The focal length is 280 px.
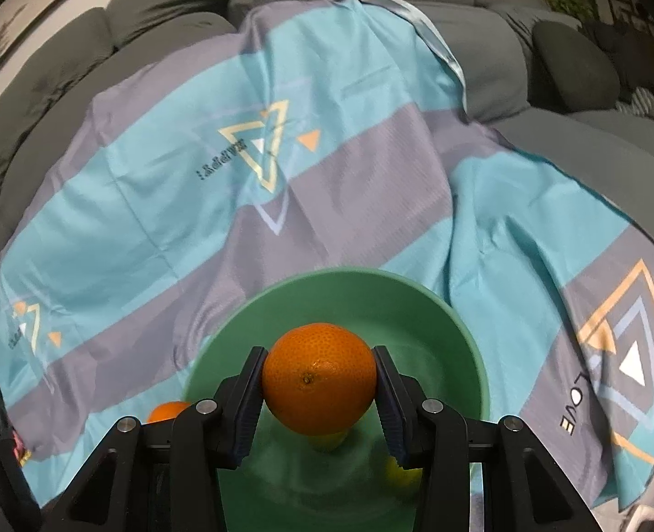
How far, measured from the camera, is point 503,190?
317 millimetres

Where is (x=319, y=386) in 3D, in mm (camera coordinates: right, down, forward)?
(-2, 40, 88)

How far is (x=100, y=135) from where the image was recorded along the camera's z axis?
286mm

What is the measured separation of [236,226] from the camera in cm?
34.5

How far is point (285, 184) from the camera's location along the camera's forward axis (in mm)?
362

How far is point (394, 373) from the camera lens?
0.093 metres

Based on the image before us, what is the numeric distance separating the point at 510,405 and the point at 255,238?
32.6cm

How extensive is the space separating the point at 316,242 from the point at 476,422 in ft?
0.919

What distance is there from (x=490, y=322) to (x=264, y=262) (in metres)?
0.254

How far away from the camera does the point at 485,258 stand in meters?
0.265

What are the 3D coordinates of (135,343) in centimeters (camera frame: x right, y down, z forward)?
(-29.0, 11.3, 34.4)

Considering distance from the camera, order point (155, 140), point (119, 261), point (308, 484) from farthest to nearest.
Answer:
point (119, 261) > point (155, 140) > point (308, 484)

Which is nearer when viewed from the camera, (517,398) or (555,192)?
(517,398)

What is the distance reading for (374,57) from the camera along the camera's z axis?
32.2 cm

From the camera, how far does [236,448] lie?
63 mm

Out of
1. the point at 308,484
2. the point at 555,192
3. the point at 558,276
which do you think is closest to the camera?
the point at 308,484

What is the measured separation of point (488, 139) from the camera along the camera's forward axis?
419 mm

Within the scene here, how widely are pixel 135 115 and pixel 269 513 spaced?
1.591 ft

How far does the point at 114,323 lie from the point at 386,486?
0.451 m

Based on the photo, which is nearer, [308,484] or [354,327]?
[308,484]

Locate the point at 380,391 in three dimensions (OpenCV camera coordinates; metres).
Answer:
(0.020, 0.045, 0.093)

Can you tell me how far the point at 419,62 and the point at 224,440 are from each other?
1.768ft

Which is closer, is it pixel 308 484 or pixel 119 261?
pixel 308 484
